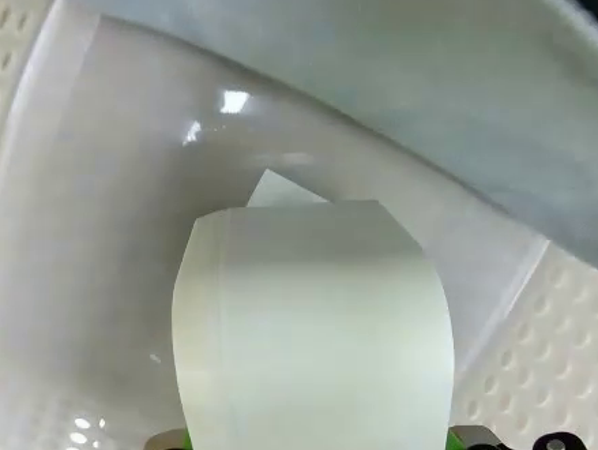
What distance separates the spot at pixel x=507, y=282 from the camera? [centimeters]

18.0 centimeters

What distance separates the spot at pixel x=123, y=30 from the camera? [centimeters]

13.4 centimeters

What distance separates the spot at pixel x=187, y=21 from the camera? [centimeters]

11.0 centimeters

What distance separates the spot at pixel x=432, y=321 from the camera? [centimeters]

8.2 centimeters

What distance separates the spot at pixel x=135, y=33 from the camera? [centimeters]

13.5 centimeters

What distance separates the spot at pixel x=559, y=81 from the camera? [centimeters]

8.0 centimeters

